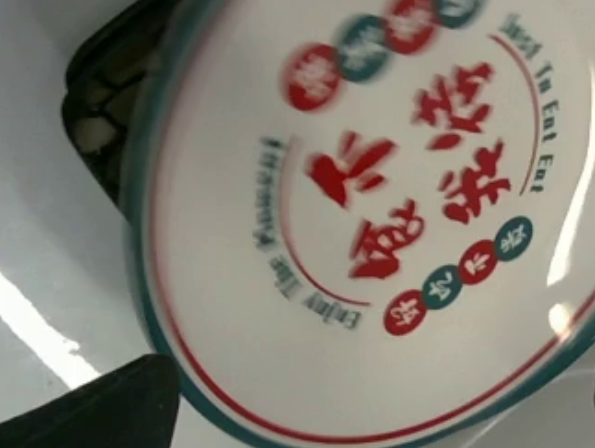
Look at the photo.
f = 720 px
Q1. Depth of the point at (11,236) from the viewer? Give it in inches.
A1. 9.1

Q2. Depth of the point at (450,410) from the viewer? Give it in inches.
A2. 9.7

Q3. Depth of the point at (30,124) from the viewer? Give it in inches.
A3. 8.7

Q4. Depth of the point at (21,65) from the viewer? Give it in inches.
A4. 8.5

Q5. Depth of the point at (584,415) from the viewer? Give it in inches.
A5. 11.1

